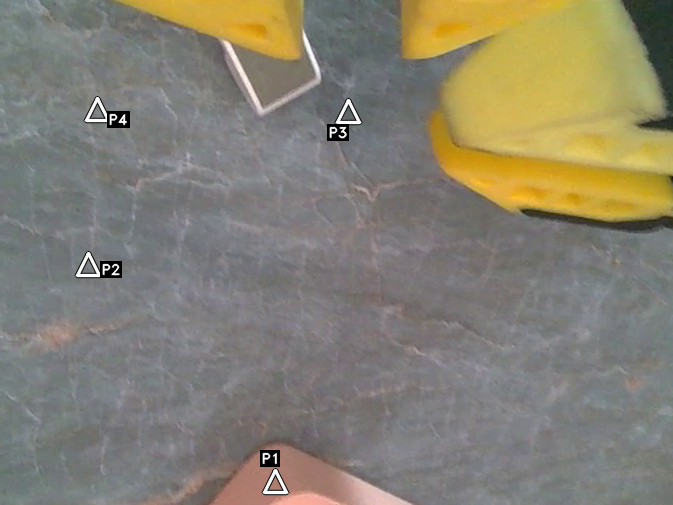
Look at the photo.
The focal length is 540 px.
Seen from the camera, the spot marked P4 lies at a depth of 20.3 centimeters.
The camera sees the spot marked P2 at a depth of 22.4 centimeters.
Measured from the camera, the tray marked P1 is 26.3 centimeters away.
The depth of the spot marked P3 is 23.6 centimeters.
